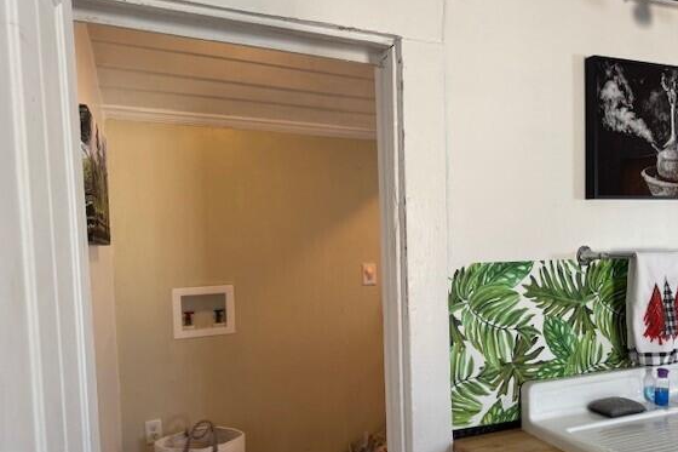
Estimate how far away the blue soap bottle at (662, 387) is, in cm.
127.0
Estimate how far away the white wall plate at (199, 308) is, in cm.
246.1
